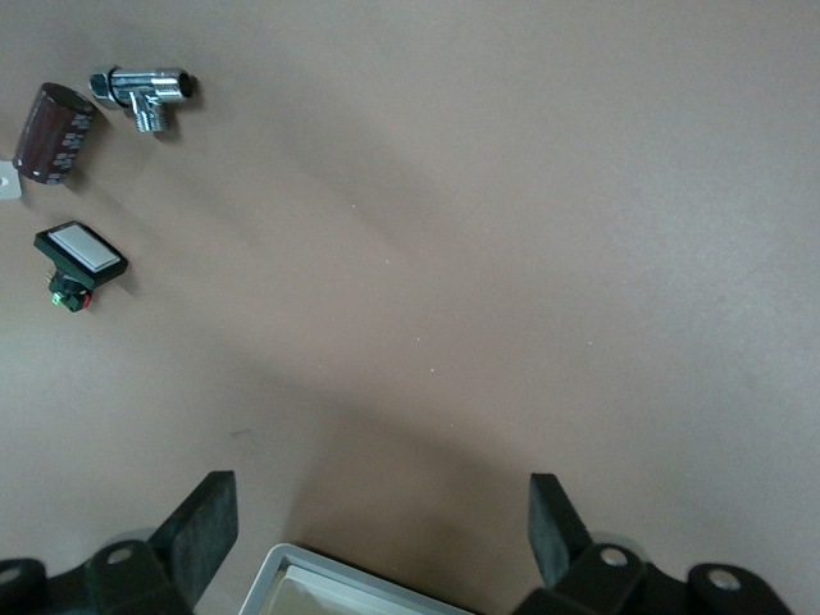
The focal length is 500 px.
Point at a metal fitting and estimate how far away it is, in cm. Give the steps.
Position in the image: (144, 90)
Opposite edges: (94, 97), (183, 100)
Span in pixels = sqrt((183 - 94)^2 + (100 - 97)^2) = 89 px
Actual span ≈ 5.4 cm
Distance from the camera = focal length * actual span / span in pixels = 500 * 5.4 / 89 = 30.3 cm
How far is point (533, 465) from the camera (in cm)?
37.3
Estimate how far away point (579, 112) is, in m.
0.284
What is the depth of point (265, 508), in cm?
43.6
